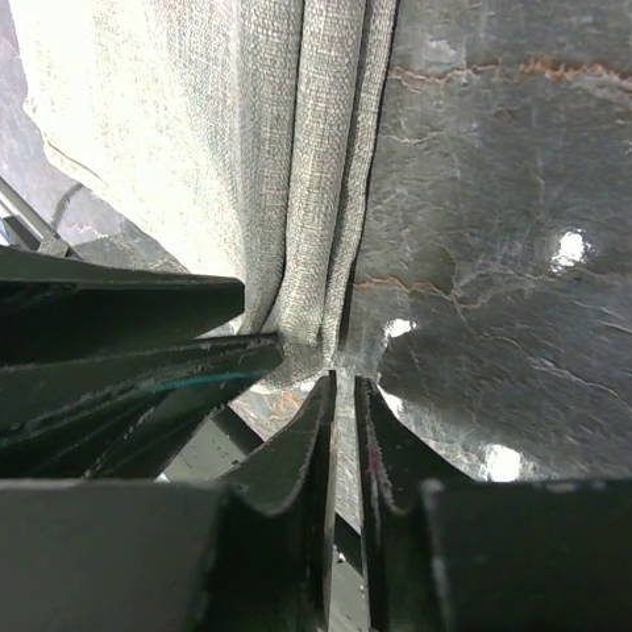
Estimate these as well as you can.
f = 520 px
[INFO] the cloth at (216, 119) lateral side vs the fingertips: Left
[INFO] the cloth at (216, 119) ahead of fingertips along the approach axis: 0.06 meters
